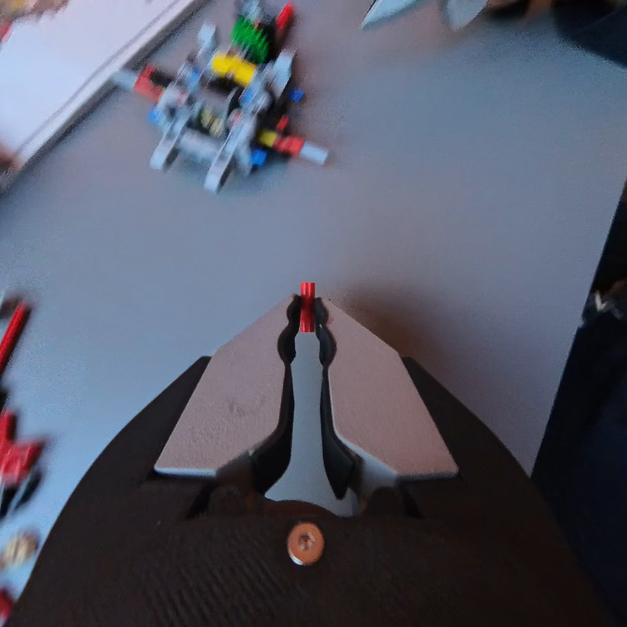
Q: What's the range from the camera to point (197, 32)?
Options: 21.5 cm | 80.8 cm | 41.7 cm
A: 21.5 cm
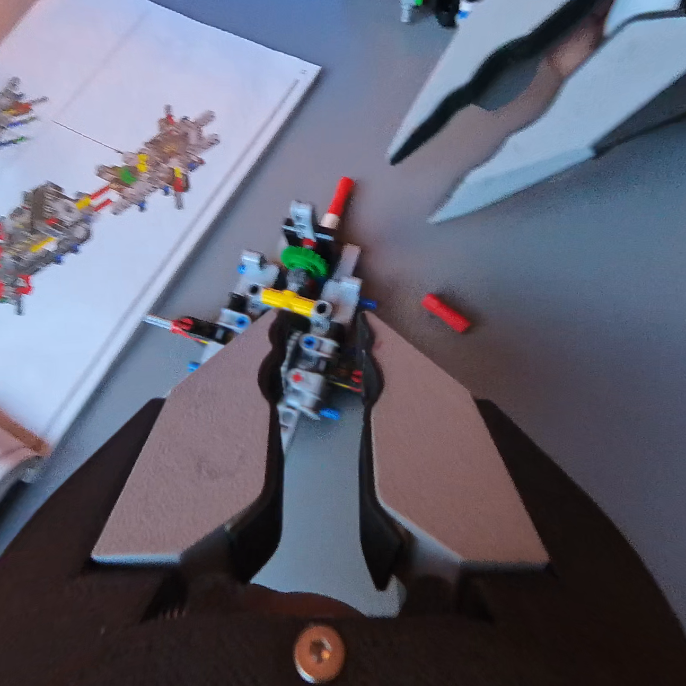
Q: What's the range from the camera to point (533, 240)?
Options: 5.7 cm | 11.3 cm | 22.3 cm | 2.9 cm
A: 22.3 cm
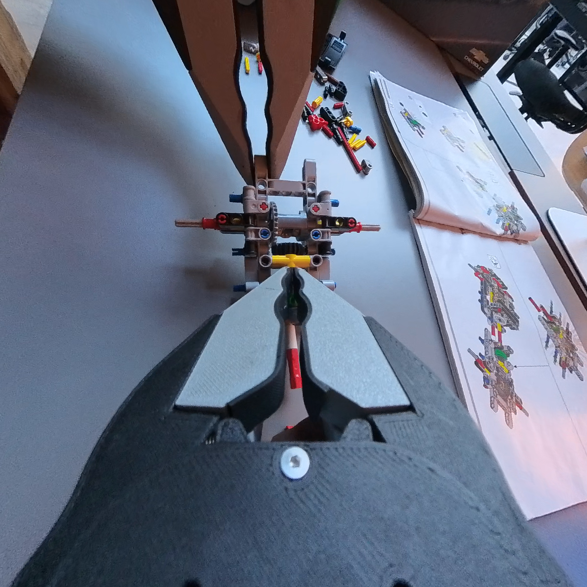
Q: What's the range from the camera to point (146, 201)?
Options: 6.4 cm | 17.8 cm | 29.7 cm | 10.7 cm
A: 17.8 cm
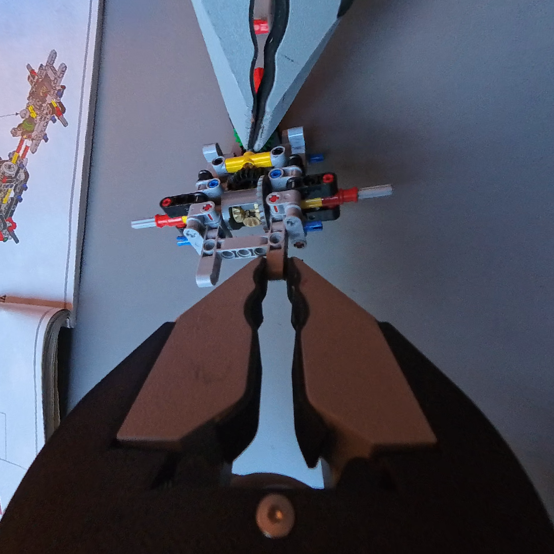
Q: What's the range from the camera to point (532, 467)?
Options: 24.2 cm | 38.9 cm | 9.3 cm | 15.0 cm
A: 15.0 cm
